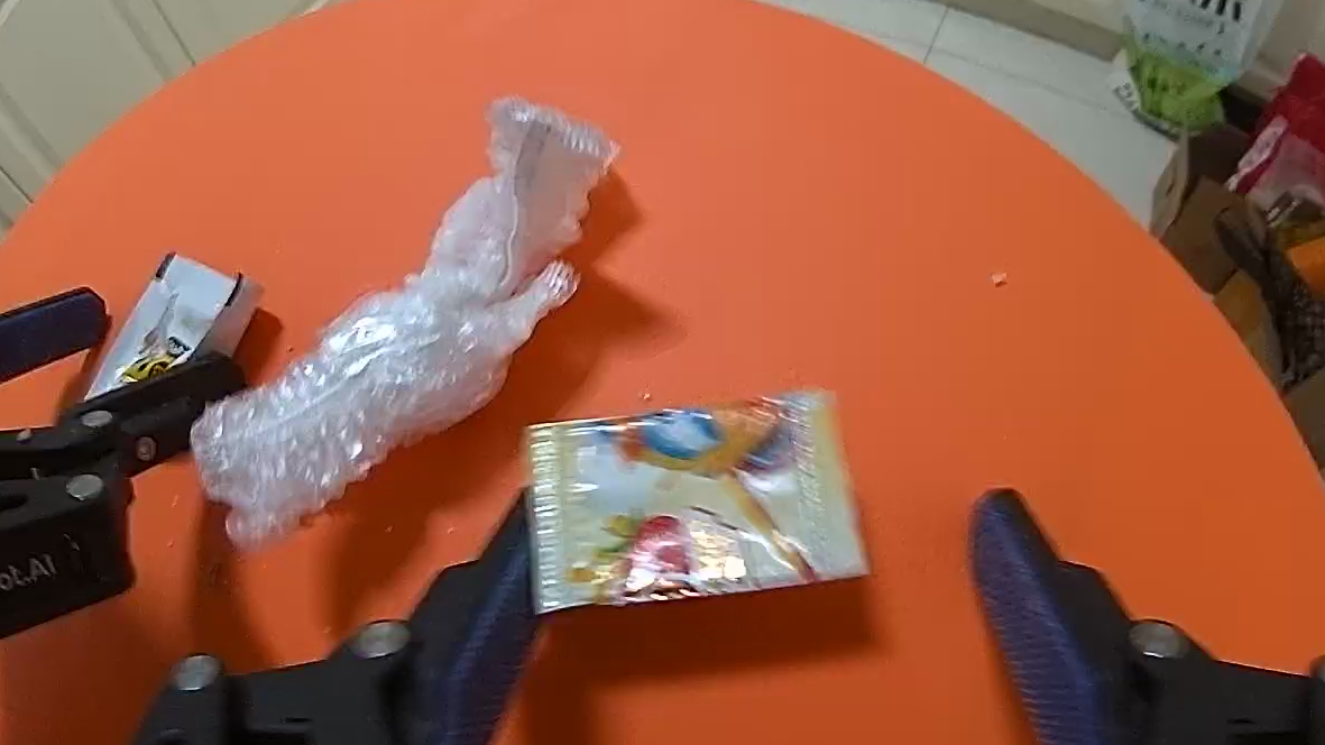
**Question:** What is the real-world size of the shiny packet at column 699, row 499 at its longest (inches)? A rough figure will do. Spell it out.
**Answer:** two inches

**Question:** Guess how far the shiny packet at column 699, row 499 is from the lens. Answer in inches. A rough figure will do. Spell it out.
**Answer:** four inches

